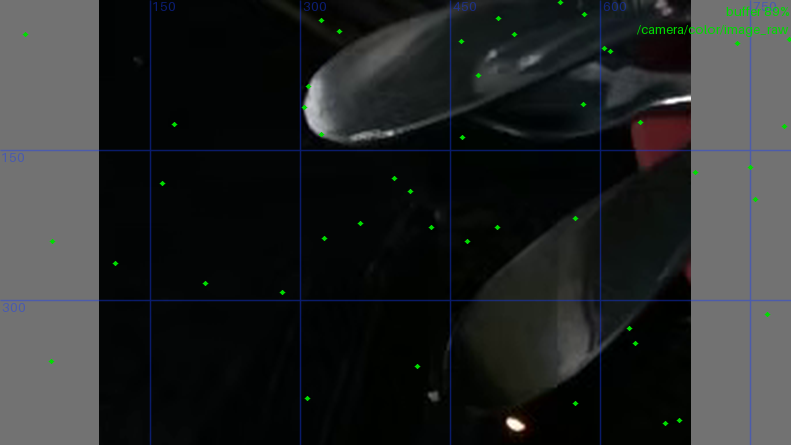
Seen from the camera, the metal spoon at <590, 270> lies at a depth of 14 cm.
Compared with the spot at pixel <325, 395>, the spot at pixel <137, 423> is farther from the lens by 9 cm.
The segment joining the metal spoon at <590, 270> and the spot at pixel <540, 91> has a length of 3 cm.
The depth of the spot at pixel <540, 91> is 15 cm.
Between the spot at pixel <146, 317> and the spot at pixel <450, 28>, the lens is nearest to the spot at pixel <450, 28>.
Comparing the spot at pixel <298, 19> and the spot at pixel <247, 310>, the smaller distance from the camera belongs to the spot at pixel <247, 310>.
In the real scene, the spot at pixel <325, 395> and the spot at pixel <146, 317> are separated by 10 cm, point to point.
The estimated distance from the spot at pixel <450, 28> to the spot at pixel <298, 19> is 6 cm.
